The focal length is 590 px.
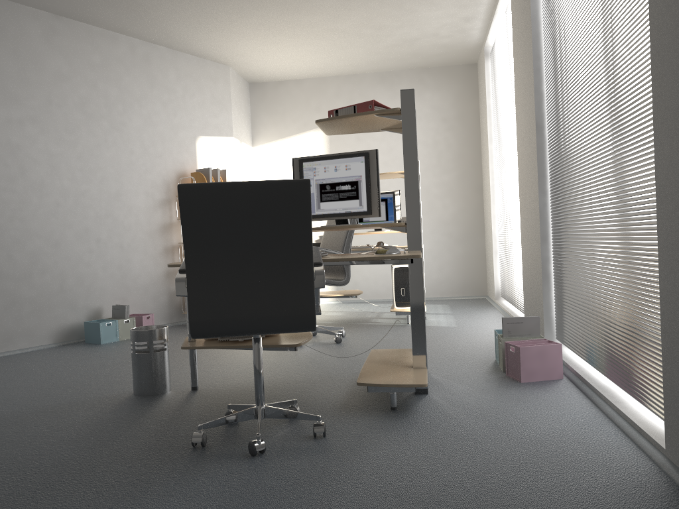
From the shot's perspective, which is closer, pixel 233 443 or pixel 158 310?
pixel 233 443

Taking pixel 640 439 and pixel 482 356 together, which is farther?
pixel 482 356

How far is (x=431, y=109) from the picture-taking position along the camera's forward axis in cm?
756

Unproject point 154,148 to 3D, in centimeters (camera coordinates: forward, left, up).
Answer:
(617, 194, 112)

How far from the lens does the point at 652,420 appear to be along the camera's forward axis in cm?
228

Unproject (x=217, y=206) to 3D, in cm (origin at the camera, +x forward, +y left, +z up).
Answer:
(217, 45, 18)

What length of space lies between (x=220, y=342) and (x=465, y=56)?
5.34 metres

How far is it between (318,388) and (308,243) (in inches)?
50.5

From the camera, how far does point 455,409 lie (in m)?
2.74

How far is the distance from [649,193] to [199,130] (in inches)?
212

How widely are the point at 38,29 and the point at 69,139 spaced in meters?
0.97

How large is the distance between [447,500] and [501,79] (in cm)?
491

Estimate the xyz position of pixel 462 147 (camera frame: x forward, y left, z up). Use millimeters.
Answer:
(7517, -1572, 1369)

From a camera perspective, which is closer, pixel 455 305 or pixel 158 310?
pixel 158 310

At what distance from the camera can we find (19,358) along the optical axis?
4.71 meters

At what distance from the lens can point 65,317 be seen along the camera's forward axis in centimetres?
532

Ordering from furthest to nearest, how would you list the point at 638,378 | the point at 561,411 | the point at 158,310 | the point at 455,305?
the point at 455,305 > the point at 158,310 > the point at 561,411 > the point at 638,378

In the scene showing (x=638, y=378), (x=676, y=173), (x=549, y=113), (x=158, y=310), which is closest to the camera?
(x=676, y=173)

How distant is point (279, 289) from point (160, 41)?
15.8ft

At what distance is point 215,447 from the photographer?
2.37m

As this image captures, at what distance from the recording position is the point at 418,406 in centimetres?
281

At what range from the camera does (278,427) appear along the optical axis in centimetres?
259

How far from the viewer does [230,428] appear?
8.57 feet
